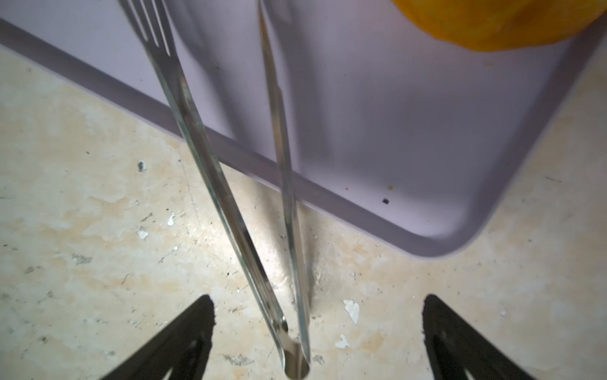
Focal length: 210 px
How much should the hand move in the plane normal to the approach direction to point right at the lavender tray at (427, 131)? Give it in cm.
right by 6.6 centimetres and up by 5.6 centimetres

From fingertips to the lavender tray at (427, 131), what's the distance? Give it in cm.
approx. 11.3 centimetres

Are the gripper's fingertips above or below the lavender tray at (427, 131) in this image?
below

